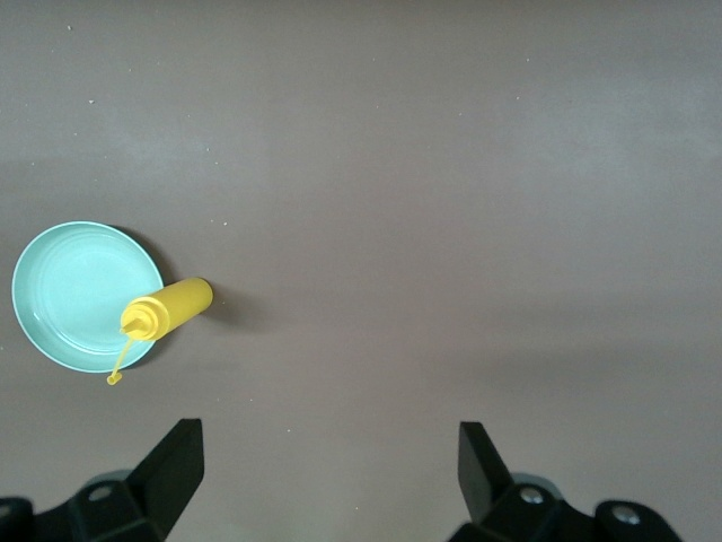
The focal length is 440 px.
So how far away from us is the surface at (463, 103) in this picture?
=> About 53.6 centimetres.
So how far away from us is the surface at (76, 51) in this picture?
=> About 53.4 centimetres.
So how far away from us is the surface at (199, 160) in this picture?
=> About 55.2 centimetres.
So how far away from us is the surface at (54, 471) in this picture?
=> About 62.0 centimetres.
So how far away from us is the surface at (105, 367) in this picture?
=> About 57.2 centimetres.
So how far away from us is the surface at (227, 324) in this picture?
=> About 58.2 centimetres.
So how far is the surface at (199, 160) from the surface at (105, 367)?
=> About 29.8 centimetres.
How far off is the surface at (482, 183) from whoever took this picture?
=> About 55.0 centimetres.
